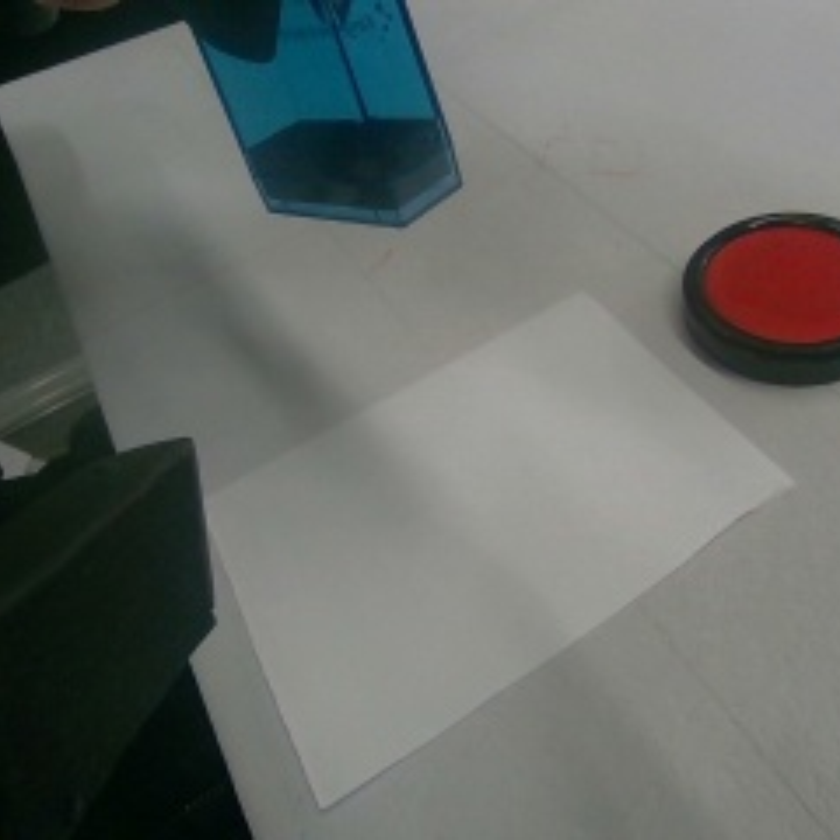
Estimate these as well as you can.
(1) How far does the paper at (449,533) extend at its longest in millimetres? Digits only.
Solution: 147
(2) How far from the camera would you say the paper at (449,533) is in millimetres? Digits only.
Solution: 220
